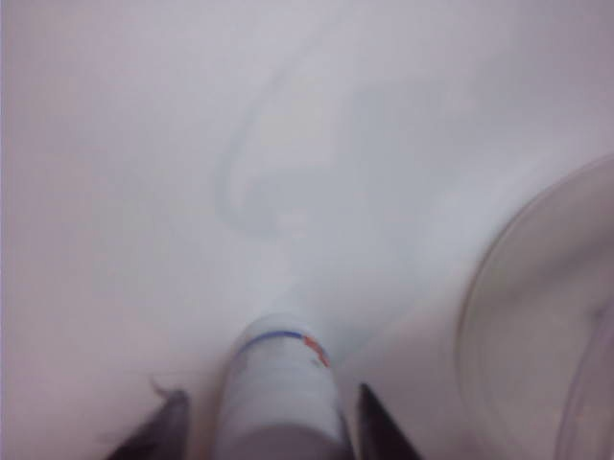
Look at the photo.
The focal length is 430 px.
What translation, sideways and vertical only, points the jaws at the bottle at pixel 283,379 (centimeters)?
-> right: 0.2 centimeters; up: 0.0 centimeters
Work out how far the bottle at pixel 283,379 is from the camera's viewpoint.
A) 10.1 centimeters
B) 4.6 centimeters
C) 22.2 centimeters
D) 2.1 centimeters
-> A
